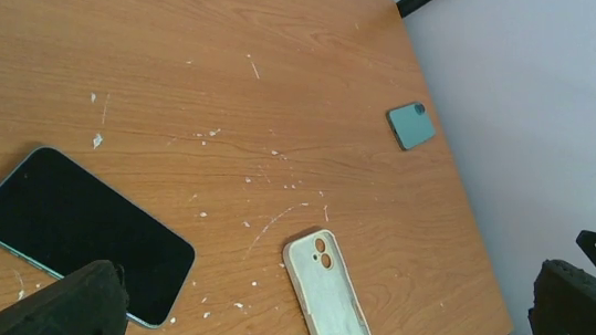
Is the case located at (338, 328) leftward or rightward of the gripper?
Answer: Right.
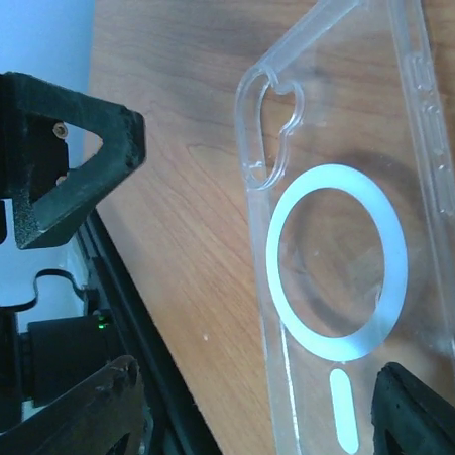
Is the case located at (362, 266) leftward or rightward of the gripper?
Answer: Right.
